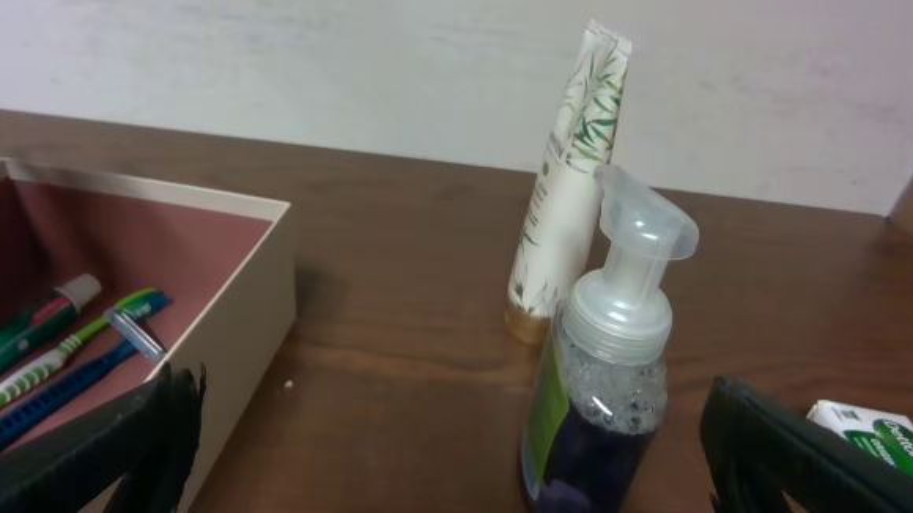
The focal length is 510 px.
Q: To carry something from the white leaf-printed tube over to the green packet at (882,431), which direction in the camera image does the arm travel, right or left?
A: right
Q: On which side of the white leaf-printed tube, right or left as the camera sees it, should a brace go so it doesn't tip when the gripper pulls it sideways?
A: left
Q: If a banner gradually covered the image from the top down, which of the green packet at (882,431) or the white leaf-printed tube would be hidden first?
A: the white leaf-printed tube
